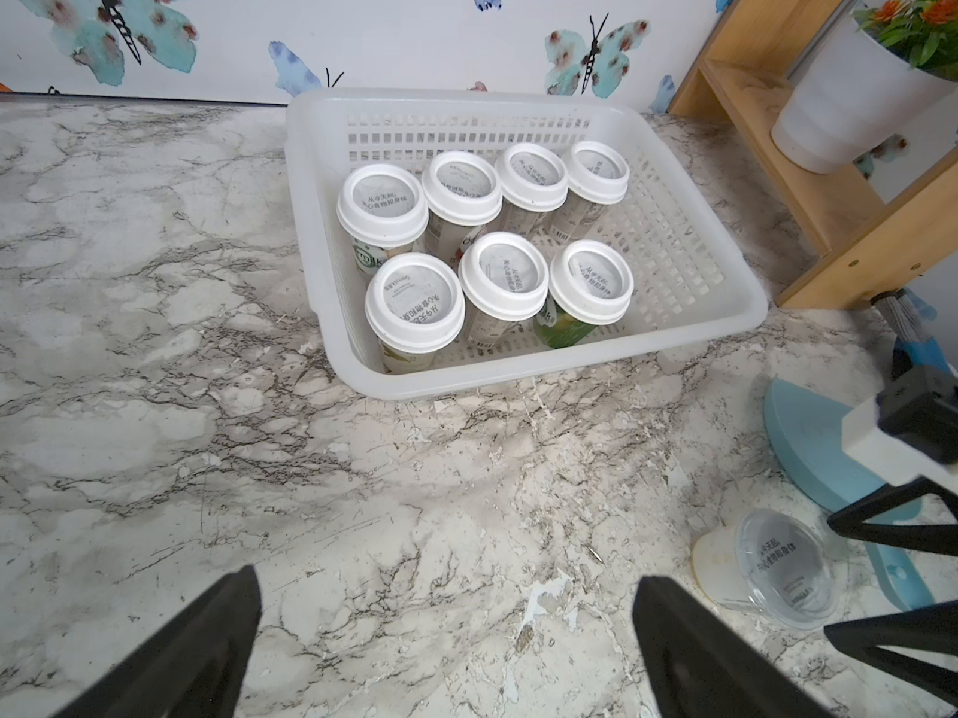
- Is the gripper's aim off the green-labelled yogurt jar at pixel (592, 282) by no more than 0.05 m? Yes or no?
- no
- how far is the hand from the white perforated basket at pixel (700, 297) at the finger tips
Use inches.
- Looks like 13.6 in.
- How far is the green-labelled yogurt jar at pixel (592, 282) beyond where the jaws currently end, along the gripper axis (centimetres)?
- 24.6 cm forward.
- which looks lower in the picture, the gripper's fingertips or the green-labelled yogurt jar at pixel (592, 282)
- In the picture, the gripper's fingertips appear lower than the green-labelled yogurt jar at pixel (592, 282).
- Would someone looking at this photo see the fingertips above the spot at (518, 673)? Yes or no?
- Yes.
